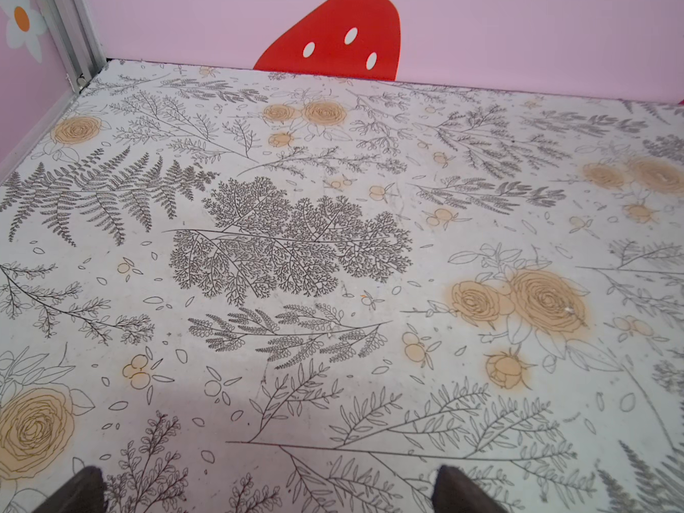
Question: Looking at this photo, what's the depth of point (613, 304)? Report lengths in mm. Roughly is fine. Return JSON.
Answer: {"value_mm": 231}

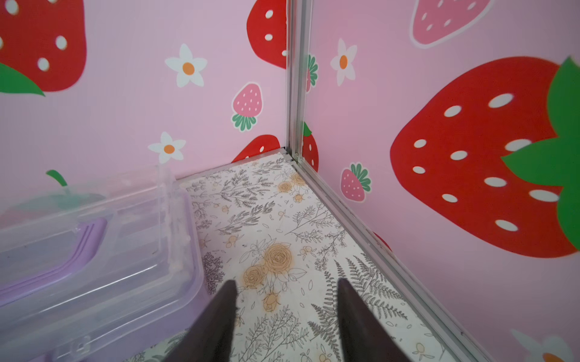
Question: Looking at this photo, what's the depth of point (506, 119)? Report lengths in mm. Roughly is fine. Return JSON.
Answer: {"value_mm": 176}

